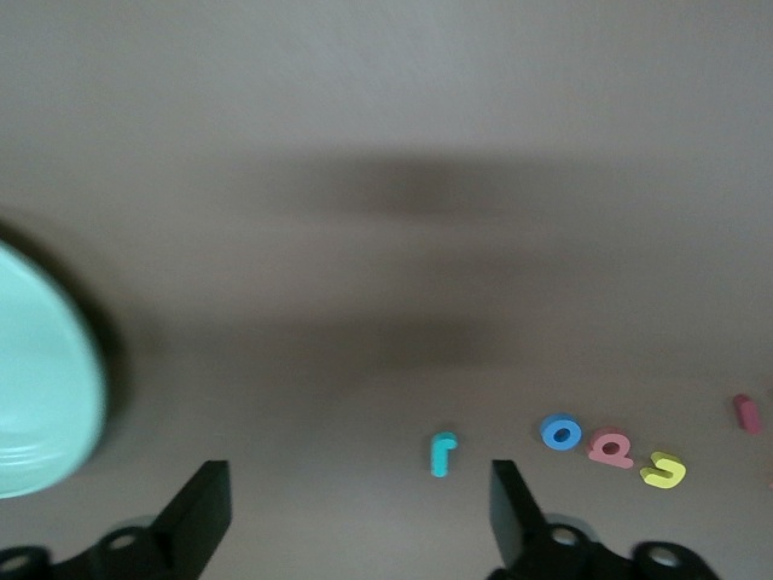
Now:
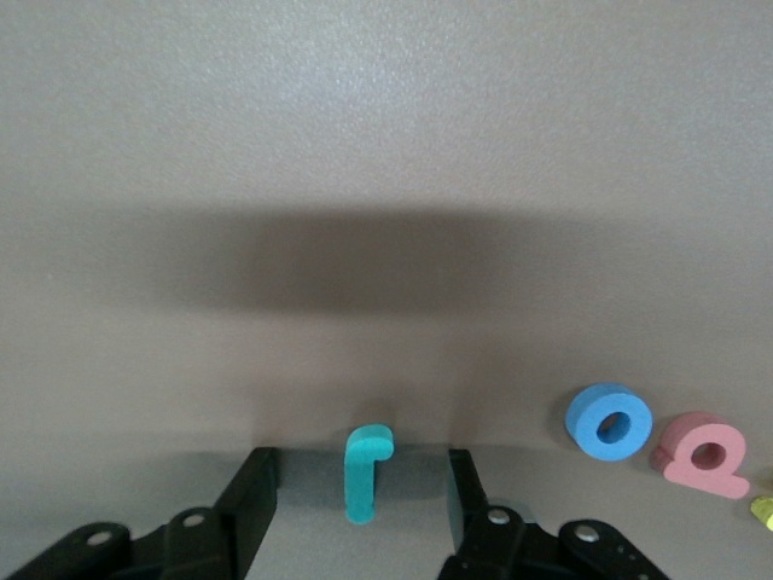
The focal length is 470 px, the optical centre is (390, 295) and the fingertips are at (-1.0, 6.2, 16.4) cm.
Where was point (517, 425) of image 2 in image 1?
[516, 433]
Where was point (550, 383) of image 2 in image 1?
[531, 413]
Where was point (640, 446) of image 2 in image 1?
[575, 444]
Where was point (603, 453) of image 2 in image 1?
[557, 447]
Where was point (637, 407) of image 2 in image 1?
[573, 426]
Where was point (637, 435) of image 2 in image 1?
[573, 439]
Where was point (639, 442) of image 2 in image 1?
[575, 442]
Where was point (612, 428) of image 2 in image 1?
[562, 435]
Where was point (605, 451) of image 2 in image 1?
[558, 445]
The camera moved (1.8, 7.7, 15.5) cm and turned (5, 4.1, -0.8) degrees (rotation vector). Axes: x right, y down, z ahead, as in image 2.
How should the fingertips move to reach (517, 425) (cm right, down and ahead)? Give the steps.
Match in image 1: (516, 433)
Lens distortion: small
With the camera's turn undone = (516, 433) rotated by (-5, -4.1, 0.8) degrees = (482, 478)
Shift in y = 478 − 425 = 53 px
Pixels from centre = 478 − 295 = 183 px
Depth = (focal length × move down − pixels from centre × move ahead) ÷ shift = (470 × 7.7 − 183 × 15.5) ÷ 53 = (3619 − 2836.5) ÷ 53 = 782.5 ÷ 53 = 14.8 cm
Right of the camera = (x − centre x) × depth ÷ focal length = (517 − 390) × 14.8 ÷ 470 = 4.0 cm
Down from the camera = (y − centre y) × depth ÷ focal length = (425 − 295) × 14.8 ÷ 470 = 4.1 cm
From the fingertips = (right, down, depth) − fingertips = (4.0, 4.1, 14.8) − (-1.0, 6.2, 16.4) = (5.0, -2.1, -1.6) cm
Would the fingertips close on that exact spot? no
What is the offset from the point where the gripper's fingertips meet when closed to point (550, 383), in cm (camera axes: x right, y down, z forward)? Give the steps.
Match in image 1: (531, 413)
Lens distortion: small
With the camera's turn undone = (531, 413) rotated by (-5, -4.1, 0.8) degrees = (496, 457)
Shift in y = 457 − 383 = 74 px
Pixels from centre = 457 − 295 = 162 px
Depth = (focal length × move down − pixels from centre × move ahead) ÷ shift = (470 × 7.7 − 162 × 15.5) ÷ 74 = (3619 − 2511) ÷ 74 = 1108 ÷ 74 = 15.0 cm
Right of the camera = (x − centre x) × depth ÷ focal length = (550 − 390) × 15.0 ÷ 470 = 5.1 cm
Down from the camera = (y − centre y) × depth ÷ focal length = (383 − 295) × 15.0 ÷ 470 = 2.8 cm
From the fingertips = (right, down, depth) − fingertips = (5.1, 2.8, 15.0) − (-1.0, 6.2, 16.4) = (6.1, -3.4, -1.4) cm
Would the fingertips close on that exact spot? no
